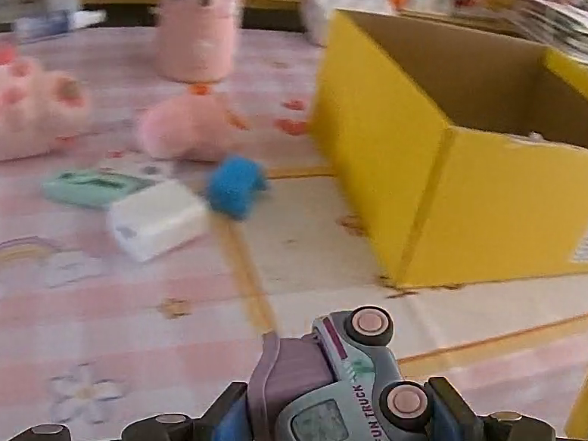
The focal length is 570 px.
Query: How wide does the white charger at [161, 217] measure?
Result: roughly 6.1 cm
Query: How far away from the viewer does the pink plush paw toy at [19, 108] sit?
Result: I'd say 35.5 cm.
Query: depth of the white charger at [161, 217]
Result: The depth is 33.6 cm.
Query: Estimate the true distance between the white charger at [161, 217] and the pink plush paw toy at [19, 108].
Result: Around 15.2 cm.
